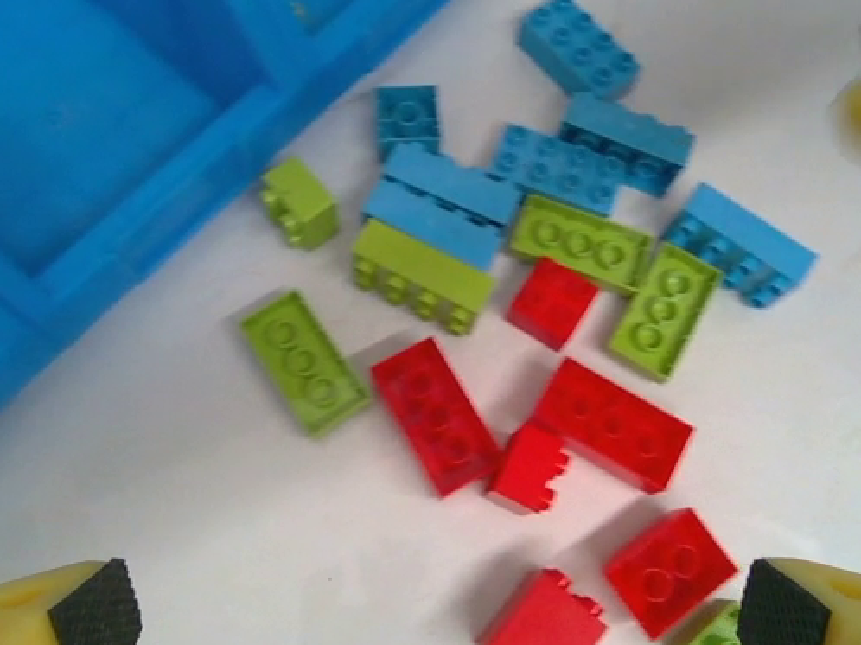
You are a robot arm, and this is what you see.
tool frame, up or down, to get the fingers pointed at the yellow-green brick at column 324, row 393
down
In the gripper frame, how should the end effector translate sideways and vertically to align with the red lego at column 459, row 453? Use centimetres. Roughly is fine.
1 cm right / 9 cm down
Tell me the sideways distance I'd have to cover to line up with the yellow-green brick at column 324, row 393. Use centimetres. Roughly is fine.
5 cm left
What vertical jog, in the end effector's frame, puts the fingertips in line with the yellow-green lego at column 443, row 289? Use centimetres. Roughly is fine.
4 cm down
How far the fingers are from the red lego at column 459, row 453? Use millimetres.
~194 mm
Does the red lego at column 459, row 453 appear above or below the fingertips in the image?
above
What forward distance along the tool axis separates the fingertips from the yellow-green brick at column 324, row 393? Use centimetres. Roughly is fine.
~19 cm
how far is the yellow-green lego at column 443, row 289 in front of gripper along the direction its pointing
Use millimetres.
~209 mm
